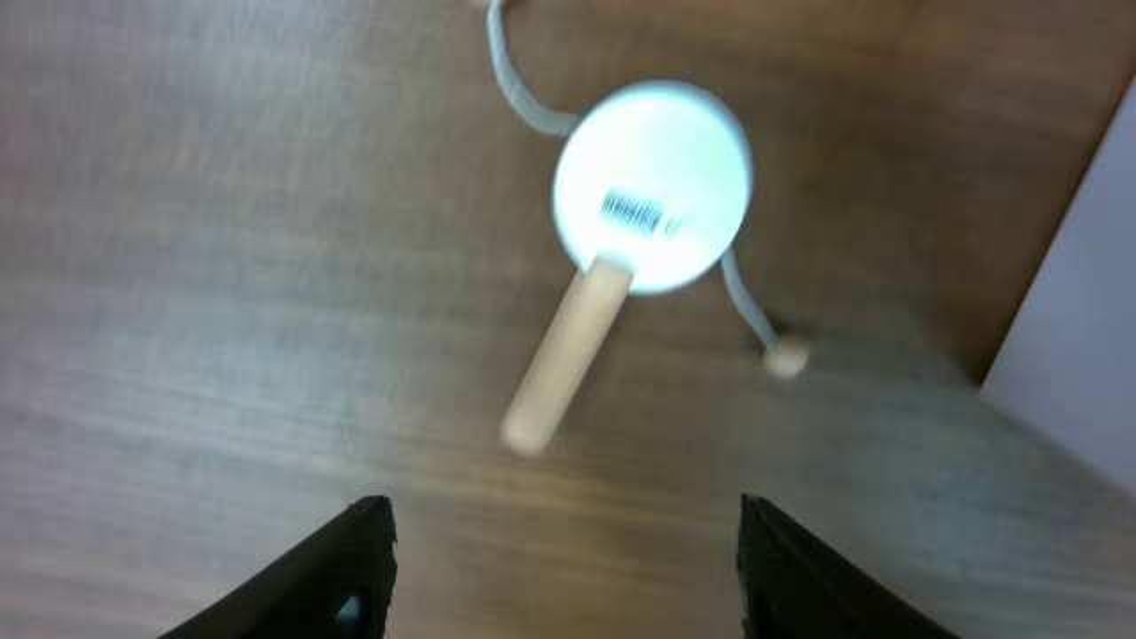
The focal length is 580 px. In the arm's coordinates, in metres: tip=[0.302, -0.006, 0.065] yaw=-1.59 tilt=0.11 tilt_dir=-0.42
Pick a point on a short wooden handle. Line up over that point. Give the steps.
Short wooden handle: pixel (597, 291)
Where the gripper would land: (555, 364)
Offset right in the picture: about 0.011 m
Offset up in the picture: about 0.019 m
Picture right, in the arm's axes = (cos(yaw), sin(yaw)) = (cos(-1.59), sin(-1.59)) = (-0.019, -1.000)
Picture up, in the arm's axes = (-sin(yaw), cos(yaw)) = (1.000, -0.019)
Move = offset right * picture right + offset up * picture up = 0.011 * (-0.019, -1.000) + 0.019 * (1.000, -0.019) = (0.019, -0.011) m
New position = tip + move = (0.302, -0.006) + (0.019, -0.011) = (0.321, -0.017) m
Distance to move = sqrt(0.019^2 + (-0.011)^2) = 0.022 m
Lined up to begin with (within 0.02 m)? 0.022 >= 0.02, so no
